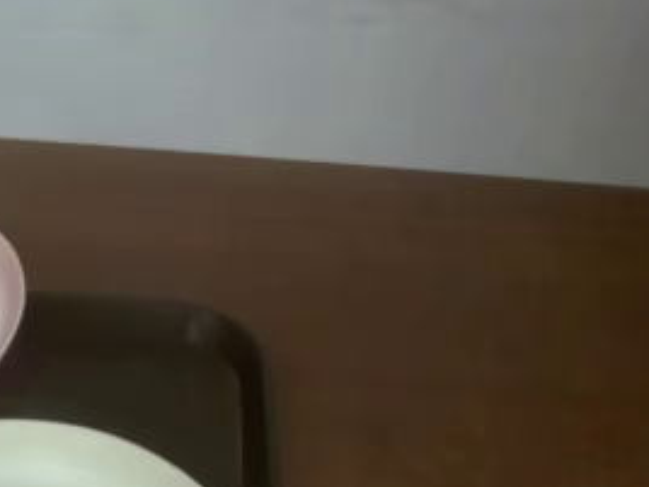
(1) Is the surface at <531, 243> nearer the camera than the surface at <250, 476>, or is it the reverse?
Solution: surface at <250, 476>
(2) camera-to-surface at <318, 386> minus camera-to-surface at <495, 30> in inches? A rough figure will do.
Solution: -8
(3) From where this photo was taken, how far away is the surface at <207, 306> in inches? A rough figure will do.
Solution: 17
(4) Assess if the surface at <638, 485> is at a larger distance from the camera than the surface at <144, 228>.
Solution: No
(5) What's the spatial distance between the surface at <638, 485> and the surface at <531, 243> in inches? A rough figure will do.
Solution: 9
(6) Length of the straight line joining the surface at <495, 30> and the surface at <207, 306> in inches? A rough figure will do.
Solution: 12
